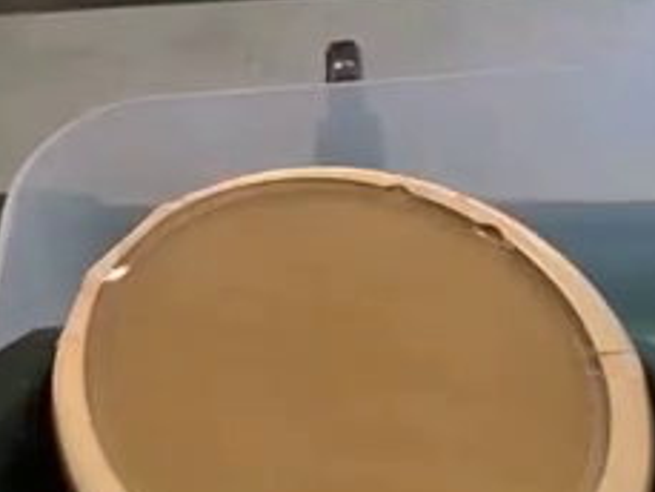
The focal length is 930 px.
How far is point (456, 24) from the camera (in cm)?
163.8
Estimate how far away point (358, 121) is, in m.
0.207
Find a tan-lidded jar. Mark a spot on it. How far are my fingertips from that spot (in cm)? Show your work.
Where the fingertips would meet: pixel (311, 375), depth ≈ 11.0 cm
Tan-lidded jar: pixel (353, 401), depth ≈ 9.5 cm
Ahead = object depth − fingertip depth = 9.5 − 11.0 = -1.5 cm
Right of the fingertips ≈ 0.3 cm
Down from the fingertips ≈ 0.0 cm
Total distance = √(ahead² + right² + down²) = √((-1.5)² + 0.3² + 0.0²) = 1.5 cm
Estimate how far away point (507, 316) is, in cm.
9.9
